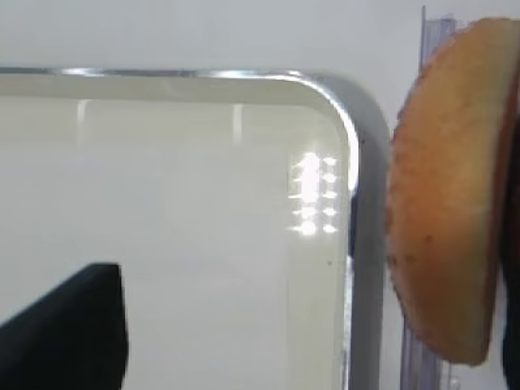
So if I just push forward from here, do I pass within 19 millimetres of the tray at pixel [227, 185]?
No
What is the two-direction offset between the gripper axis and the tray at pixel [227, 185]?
Left: 3.5 centimetres / down: 3.2 centimetres
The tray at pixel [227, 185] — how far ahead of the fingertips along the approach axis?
13.5 centimetres
